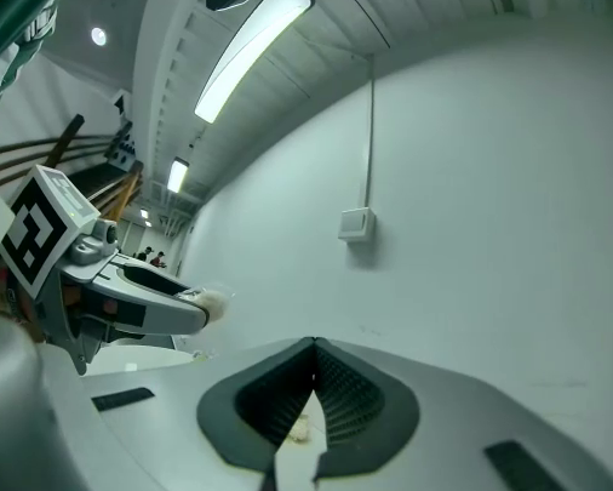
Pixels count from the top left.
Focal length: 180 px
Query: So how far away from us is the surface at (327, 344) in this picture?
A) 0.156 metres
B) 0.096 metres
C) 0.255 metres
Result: B)
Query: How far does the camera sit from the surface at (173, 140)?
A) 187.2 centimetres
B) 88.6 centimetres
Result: A)
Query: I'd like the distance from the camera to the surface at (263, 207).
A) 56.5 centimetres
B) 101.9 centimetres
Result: B)
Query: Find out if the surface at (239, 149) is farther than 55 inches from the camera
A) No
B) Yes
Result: B)
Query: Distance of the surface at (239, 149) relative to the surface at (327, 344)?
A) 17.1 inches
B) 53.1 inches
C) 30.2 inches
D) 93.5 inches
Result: D)
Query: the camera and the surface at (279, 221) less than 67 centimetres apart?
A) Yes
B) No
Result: B)
